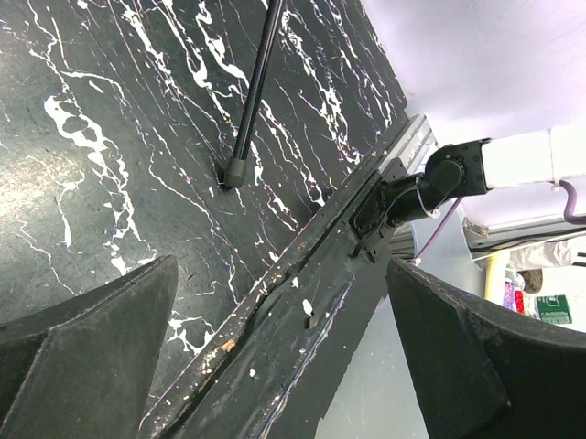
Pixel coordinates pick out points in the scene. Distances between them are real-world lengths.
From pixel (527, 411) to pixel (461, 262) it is 27.9 inches.
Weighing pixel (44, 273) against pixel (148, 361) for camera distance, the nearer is pixel (148, 361).
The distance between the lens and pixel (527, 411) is 2.6 inches.
